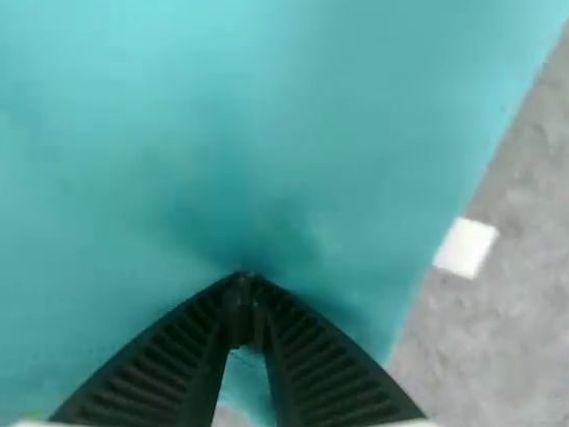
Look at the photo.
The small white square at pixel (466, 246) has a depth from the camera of 0.16 m.
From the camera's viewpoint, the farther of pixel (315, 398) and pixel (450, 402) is pixel (450, 402).
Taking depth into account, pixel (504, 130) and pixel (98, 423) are 0.14 m apart.
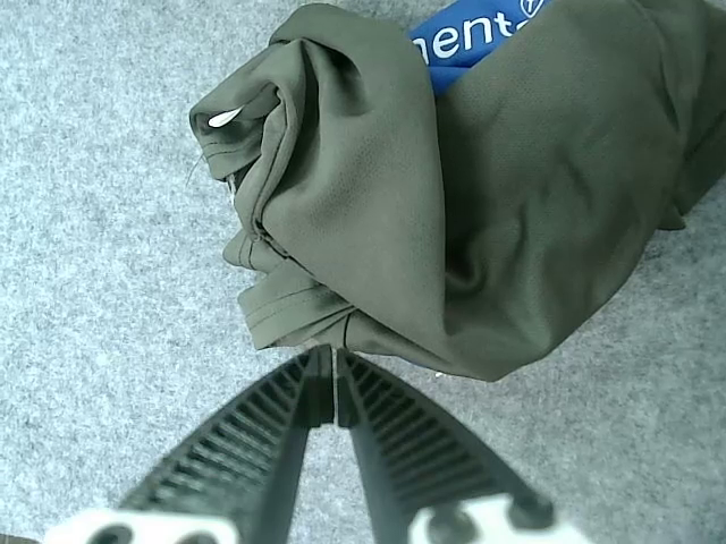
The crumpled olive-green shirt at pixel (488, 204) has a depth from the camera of 0.21 m.
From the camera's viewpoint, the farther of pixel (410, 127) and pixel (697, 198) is pixel (697, 198).
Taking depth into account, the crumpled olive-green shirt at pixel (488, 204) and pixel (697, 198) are 0.10 m apart.
